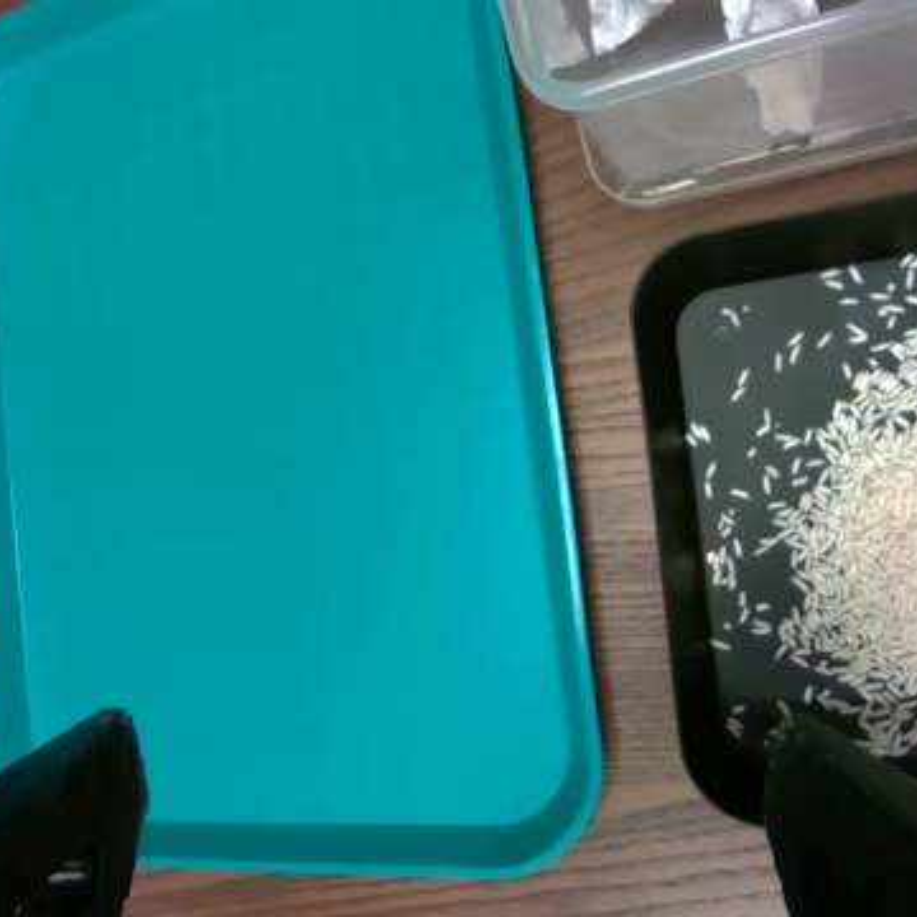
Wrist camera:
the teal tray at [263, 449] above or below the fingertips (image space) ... Above.
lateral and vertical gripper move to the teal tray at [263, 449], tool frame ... 8.4 centimetres to the left, then 7.8 centimetres down.
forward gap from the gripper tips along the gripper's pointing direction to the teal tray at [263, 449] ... 26.0 centimetres.
